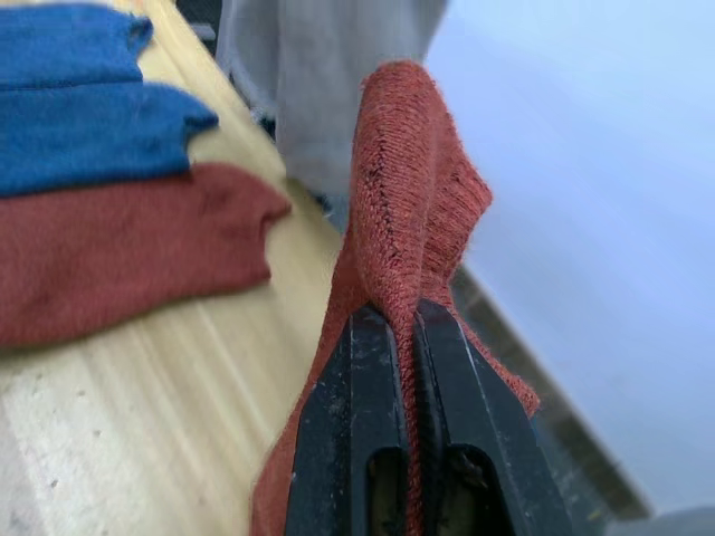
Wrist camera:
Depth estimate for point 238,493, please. That's 17.6 cm.
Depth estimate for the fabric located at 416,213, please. That's 9.9 cm.
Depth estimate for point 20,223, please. That's 20.5 cm.
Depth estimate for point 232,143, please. That's 29.4 cm.
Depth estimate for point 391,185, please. That's 9.8 cm.
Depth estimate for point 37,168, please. That's 22.4 cm.
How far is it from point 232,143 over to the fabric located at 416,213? Approximately 22.9 cm.
